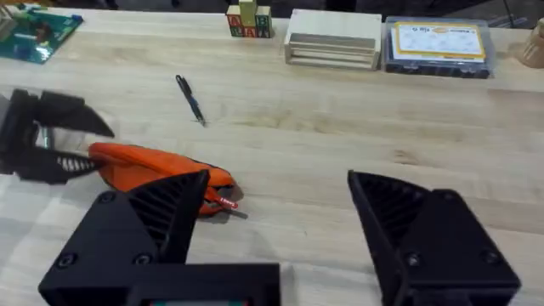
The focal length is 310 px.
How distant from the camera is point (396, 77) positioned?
61.2 cm

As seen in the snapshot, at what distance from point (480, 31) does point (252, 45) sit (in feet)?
1.51

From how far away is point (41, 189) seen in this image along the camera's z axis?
0.53 m

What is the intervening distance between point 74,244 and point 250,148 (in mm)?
436

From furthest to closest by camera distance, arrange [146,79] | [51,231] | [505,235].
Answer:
[146,79]
[51,231]
[505,235]

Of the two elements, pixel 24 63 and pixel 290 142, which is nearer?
pixel 290 142

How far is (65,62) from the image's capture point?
2.295ft

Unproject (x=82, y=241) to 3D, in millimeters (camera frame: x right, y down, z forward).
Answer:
(-72, 35, 117)

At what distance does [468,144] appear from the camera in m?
0.52

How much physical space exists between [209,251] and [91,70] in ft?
1.63

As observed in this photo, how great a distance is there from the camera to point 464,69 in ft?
1.89

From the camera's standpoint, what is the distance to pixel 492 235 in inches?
17.58

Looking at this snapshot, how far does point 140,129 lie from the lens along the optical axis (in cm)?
58.7

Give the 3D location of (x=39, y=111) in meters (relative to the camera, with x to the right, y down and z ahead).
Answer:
(-0.323, -0.051, 0.426)

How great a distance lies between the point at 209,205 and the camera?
0.47m

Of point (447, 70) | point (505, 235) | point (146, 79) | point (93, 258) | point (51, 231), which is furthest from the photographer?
point (146, 79)

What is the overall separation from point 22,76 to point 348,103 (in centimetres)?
70.7

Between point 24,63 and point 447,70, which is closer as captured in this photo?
point 447,70

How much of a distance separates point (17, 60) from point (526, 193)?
1041 mm

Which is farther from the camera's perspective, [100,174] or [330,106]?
[330,106]

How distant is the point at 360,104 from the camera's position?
58.3cm

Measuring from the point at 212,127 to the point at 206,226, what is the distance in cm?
18.7

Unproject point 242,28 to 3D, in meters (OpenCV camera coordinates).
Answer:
(-0.072, -0.263, 0.681)
